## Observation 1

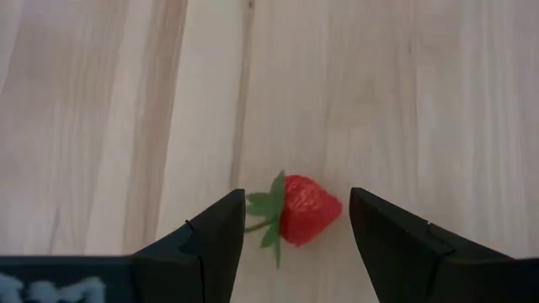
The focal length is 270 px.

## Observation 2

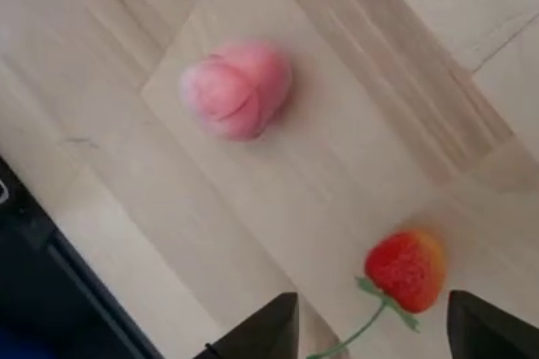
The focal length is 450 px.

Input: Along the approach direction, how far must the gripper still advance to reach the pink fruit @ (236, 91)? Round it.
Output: 4 cm or so.
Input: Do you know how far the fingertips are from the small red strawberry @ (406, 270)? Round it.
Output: Distance is 3 cm.
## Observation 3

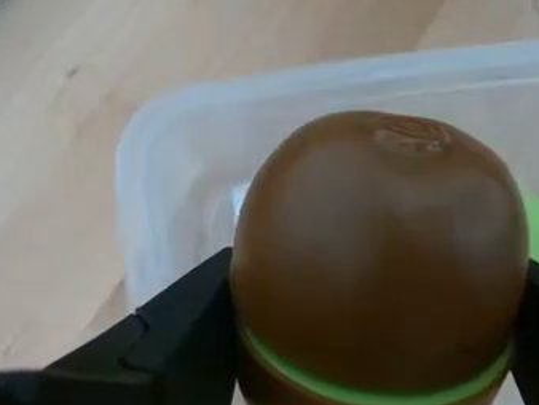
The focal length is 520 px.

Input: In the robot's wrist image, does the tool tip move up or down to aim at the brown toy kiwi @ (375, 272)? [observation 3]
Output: The gripper should go up.
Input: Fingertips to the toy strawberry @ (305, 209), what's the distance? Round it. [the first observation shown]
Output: I estimate 1 cm.
